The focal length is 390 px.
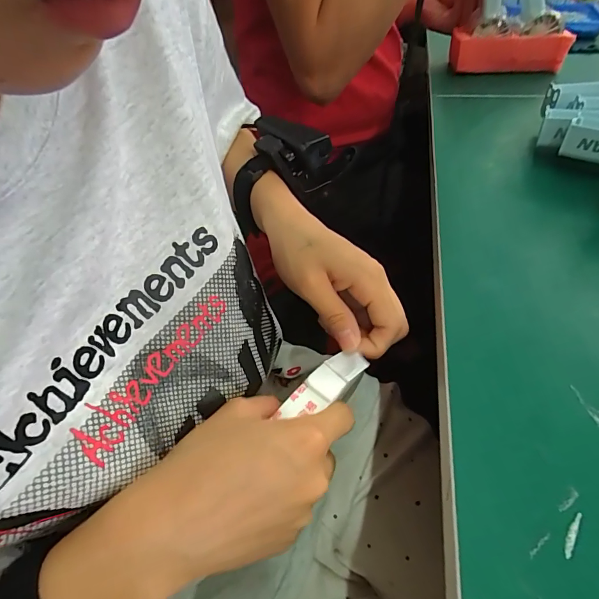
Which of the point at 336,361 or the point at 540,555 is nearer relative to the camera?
the point at 540,555

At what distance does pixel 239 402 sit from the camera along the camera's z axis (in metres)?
0.21

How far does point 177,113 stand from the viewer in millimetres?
200

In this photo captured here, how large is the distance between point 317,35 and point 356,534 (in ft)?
1.65

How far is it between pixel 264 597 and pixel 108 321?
23.5 centimetres

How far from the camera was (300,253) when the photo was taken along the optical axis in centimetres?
25.2

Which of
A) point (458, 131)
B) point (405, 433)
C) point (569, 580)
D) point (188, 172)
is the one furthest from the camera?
point (458, 131)

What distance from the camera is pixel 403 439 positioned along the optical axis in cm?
35.6

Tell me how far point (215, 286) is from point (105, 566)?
0.433 ft

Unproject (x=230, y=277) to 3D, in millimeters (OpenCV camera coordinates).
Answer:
(-39, -13, 225)

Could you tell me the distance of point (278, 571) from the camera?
301 mm

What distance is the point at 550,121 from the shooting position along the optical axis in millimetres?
369

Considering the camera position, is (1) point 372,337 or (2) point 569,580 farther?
(1) point 372,337

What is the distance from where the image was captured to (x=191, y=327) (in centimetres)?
21.1

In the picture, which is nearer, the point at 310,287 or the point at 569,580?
the point at 569,580

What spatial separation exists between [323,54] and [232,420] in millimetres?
424

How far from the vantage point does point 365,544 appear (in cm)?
31.7

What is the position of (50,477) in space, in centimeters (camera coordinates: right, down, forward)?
(-10.0, 7.2, 15.8)

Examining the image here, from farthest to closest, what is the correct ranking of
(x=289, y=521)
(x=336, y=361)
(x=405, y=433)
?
(x=405, y=433)
(x=336, y=361)
(x=289, y=521)

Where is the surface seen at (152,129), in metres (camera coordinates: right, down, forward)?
(-0.074, -0.086, 0.197)

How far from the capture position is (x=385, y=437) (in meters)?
0.36

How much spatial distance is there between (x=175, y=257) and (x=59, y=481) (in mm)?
111

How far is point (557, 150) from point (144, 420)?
39.9cm
